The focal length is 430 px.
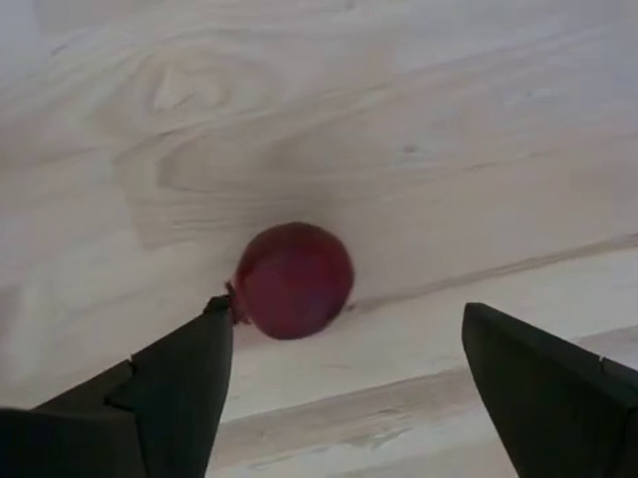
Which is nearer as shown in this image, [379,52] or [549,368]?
[549,368]

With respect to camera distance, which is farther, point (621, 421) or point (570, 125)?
point (570, 125)

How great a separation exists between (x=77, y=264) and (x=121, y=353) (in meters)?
0.05

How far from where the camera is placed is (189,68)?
167mm

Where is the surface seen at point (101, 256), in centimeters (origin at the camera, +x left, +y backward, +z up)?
(9.5, -18.4, -0.8)

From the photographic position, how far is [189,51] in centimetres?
16.6

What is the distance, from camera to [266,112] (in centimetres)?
17.4

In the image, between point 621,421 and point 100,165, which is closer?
point 621,421

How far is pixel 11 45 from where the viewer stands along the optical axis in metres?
0.16

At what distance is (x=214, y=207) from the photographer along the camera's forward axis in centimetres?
18.2

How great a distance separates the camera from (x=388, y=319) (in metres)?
0.20

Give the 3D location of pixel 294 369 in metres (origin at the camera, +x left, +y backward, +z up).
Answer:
(0.012, -0.204, -0.062)

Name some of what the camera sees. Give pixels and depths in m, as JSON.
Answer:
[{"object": "dark red round fruit", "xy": [291, 278], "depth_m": 0.153}]

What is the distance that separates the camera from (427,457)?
0.725 ft

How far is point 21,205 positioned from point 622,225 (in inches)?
10.33

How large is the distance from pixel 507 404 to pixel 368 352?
119 millimetres

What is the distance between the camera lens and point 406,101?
0.18 meters

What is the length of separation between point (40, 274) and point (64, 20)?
105 millimetres
